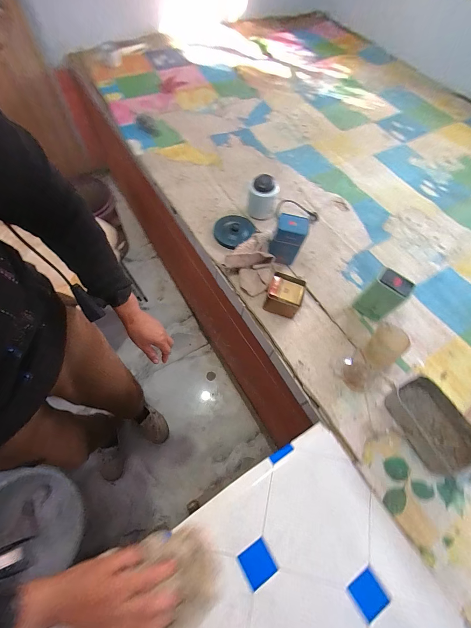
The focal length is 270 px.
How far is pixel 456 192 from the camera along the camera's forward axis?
3.704 ft

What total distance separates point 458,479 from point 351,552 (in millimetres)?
346

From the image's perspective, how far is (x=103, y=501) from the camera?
3.442 ft

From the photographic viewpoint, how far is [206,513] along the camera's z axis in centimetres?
46.8

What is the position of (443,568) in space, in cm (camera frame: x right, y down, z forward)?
(40.6, 49.6, 53.3)

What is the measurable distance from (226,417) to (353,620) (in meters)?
0.856

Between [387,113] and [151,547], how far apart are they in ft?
6.222

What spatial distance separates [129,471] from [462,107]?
260.8 cm

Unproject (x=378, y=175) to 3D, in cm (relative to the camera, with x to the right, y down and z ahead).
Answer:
(59.1, -57.4, 113.3)

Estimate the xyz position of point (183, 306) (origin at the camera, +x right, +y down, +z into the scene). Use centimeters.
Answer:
(-27.5, -4.0, 144.5)

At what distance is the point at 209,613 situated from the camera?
0.397 m

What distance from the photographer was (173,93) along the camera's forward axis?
48.07 inches

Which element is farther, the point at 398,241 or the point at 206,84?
the point at 206,84

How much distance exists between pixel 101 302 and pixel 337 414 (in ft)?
1.846

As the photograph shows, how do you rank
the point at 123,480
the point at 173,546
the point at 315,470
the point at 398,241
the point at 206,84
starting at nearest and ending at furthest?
the point at 173,546, the point at 315,470, the point at 398,241, the point at 123,480, the point at 206,84

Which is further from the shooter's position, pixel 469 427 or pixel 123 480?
pixel 123 480

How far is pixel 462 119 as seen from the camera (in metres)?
1.596

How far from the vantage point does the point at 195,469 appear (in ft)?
3.644

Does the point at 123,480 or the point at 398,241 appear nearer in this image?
the point at 398,241

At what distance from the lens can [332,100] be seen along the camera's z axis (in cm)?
129.6

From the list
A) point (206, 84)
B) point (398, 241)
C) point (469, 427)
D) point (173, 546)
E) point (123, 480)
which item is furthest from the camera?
point (206, 84)

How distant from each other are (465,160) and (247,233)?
1087 millimetres

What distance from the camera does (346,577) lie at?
0.427m
